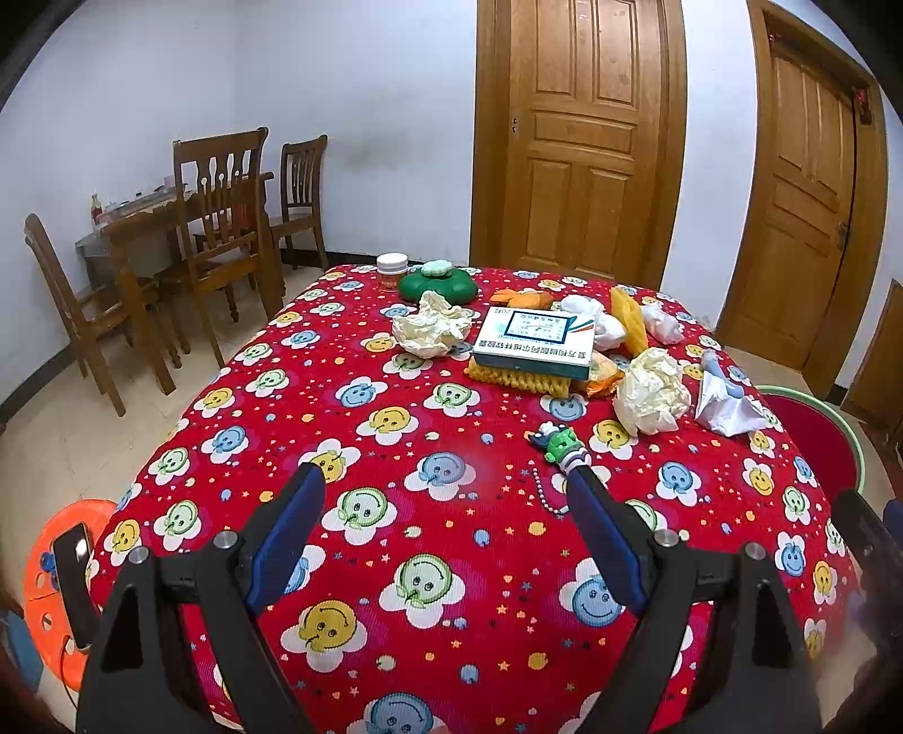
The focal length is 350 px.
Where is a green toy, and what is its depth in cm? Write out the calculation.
Pixel: (452, 284)
Opposite edges: (401, 280), (476, 284)
Span in the image = sqrt((476 - 401)^2 + (284 - 280)^2) = 75 px
Physical span ≈ 9.1 cm
Distance = focal length * physical span / span in the image = 350 * 9.1 / 75 = 42.5 cm
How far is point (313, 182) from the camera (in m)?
1.787
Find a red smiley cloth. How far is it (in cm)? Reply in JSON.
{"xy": [437, 605], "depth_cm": 13.6}
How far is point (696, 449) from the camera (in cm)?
21.0
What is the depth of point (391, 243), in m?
1.914
